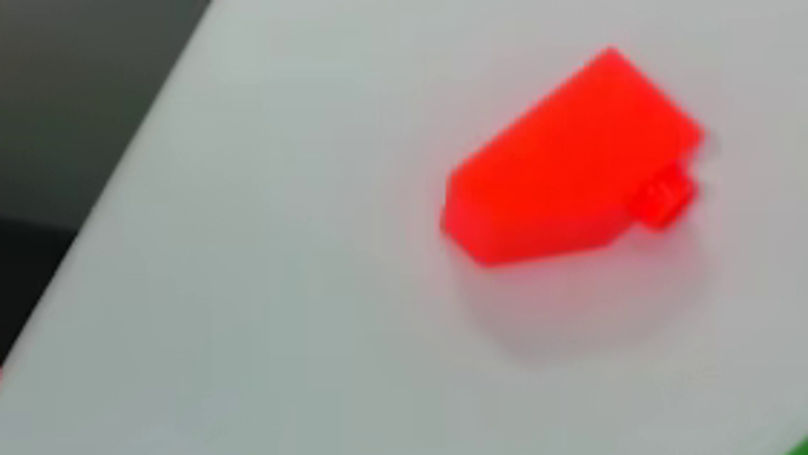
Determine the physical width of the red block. Side to side, the width of the red block is about 2.1 centimeters.
